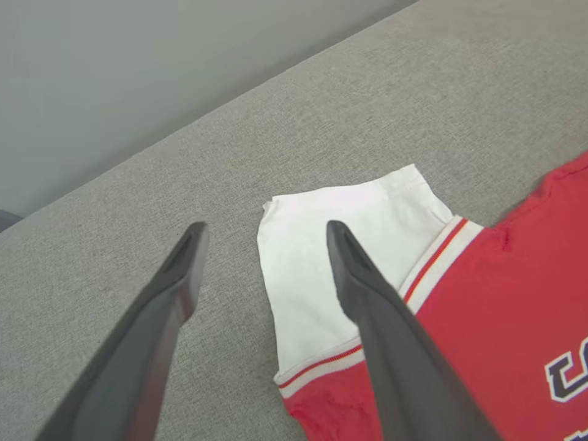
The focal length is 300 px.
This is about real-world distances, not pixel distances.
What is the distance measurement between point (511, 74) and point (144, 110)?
1.579 ft

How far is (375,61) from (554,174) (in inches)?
6.94

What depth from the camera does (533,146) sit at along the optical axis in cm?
24.5

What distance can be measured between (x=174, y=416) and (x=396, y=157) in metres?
0.247

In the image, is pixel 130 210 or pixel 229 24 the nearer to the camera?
pixel 130 210

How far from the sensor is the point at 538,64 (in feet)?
0.908

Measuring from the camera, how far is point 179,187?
0.253 m

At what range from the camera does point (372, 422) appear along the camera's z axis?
183 millimetres

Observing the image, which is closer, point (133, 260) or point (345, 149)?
point (133, 260)

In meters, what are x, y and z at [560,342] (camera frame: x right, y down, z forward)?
(0.162, 0.074, 0.198)

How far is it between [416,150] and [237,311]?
18.6cm

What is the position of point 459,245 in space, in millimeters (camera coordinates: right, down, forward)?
(106, 16, 206)

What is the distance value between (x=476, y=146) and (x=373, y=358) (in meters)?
0.233

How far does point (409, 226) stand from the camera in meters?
0.217

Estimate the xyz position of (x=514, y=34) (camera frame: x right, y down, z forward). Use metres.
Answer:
(0.210, -0.178, 0.296)

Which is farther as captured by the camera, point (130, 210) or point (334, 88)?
point (334, 88)

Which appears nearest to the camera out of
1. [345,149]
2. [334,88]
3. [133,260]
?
[133,260]

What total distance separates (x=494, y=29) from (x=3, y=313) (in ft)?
1.708

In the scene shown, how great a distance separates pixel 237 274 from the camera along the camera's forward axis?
0.719 ft

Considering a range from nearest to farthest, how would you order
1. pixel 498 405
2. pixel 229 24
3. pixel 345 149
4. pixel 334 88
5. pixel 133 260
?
pixel 498 405, pixel 133 260, pixel 345 149, pixel 334 88, pixel 229 24

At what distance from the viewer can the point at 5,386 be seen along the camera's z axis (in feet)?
0.656

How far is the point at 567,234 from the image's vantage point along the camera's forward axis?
0.218 metres

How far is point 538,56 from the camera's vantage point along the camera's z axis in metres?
0.281
